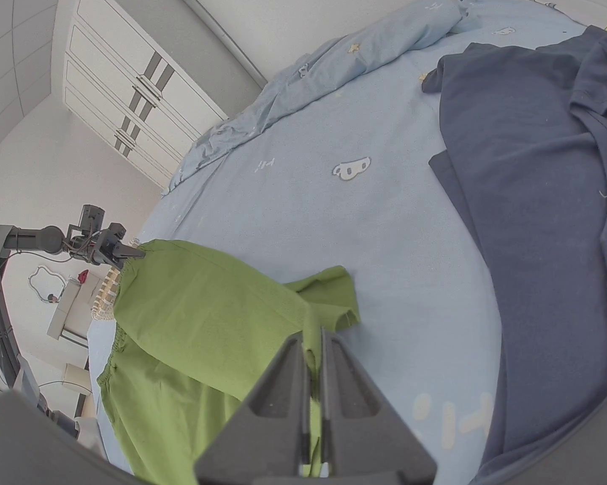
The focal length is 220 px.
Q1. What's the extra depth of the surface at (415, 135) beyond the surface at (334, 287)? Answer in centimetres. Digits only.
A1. 3.5

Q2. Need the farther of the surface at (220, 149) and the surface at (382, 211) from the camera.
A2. surface at (220, 149)

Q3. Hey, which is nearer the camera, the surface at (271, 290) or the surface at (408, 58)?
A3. surface at (271, 290)

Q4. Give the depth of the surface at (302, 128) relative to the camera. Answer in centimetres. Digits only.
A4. 41.7

